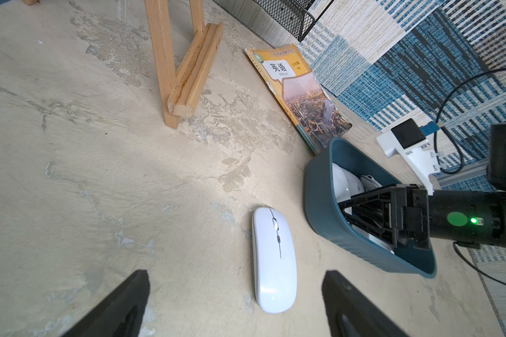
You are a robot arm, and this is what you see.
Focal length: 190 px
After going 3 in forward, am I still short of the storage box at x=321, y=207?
Yes
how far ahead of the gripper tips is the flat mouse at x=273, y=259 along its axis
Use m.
0.089
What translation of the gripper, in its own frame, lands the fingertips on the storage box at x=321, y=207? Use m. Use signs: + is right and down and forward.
(+0.116, +0.080, +0.157)
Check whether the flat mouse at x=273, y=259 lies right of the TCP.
Yes
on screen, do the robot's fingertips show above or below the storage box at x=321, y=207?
Below
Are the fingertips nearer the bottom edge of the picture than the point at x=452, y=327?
No
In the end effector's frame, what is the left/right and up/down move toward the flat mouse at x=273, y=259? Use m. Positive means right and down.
(+0.038, +0.094)
